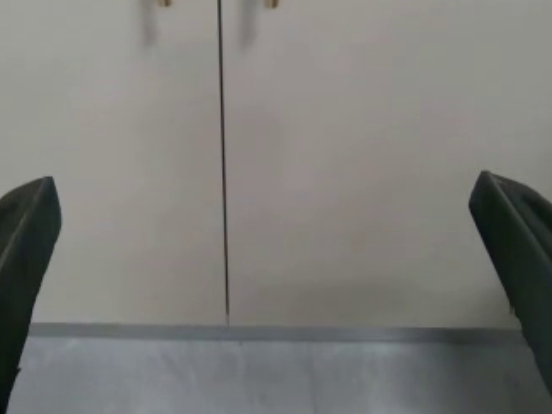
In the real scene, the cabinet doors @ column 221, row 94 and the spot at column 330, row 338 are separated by 47 centimeters, point to point.
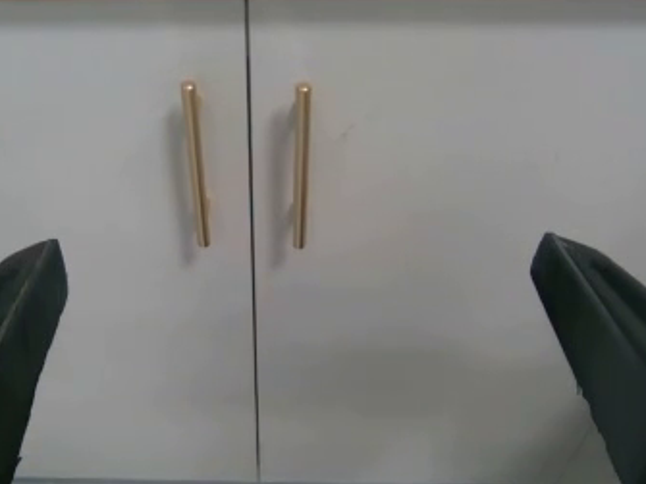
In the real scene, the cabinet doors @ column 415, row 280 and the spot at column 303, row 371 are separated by 17 centimeters, point to point.
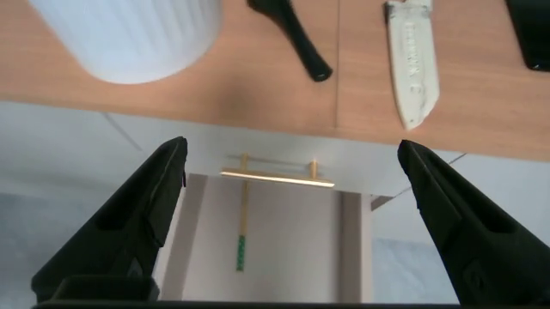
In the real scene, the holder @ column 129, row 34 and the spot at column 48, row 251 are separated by 105 centimeters, point to point.
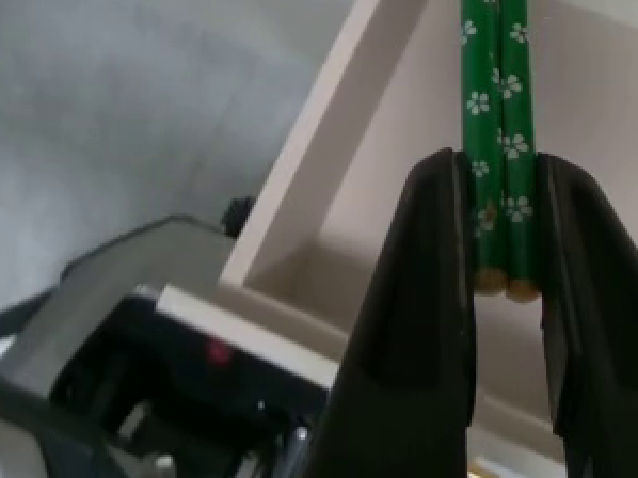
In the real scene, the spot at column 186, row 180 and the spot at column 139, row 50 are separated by 23 centimeters, point to point.
